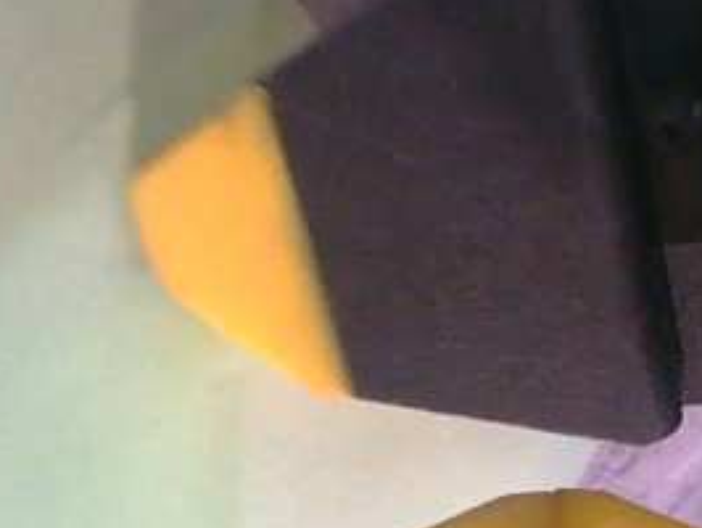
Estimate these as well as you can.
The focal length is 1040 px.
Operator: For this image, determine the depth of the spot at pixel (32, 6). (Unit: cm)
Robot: around 13.2 centimeters
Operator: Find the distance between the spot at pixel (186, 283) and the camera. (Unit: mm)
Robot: around 133 millimeters
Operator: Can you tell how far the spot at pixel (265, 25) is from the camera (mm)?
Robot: around 147 millimeters
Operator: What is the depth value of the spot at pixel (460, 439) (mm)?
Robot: around 175 millimeters
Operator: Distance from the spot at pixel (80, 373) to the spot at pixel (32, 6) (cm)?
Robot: around 4.7 centimeters
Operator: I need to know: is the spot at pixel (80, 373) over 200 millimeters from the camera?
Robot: no
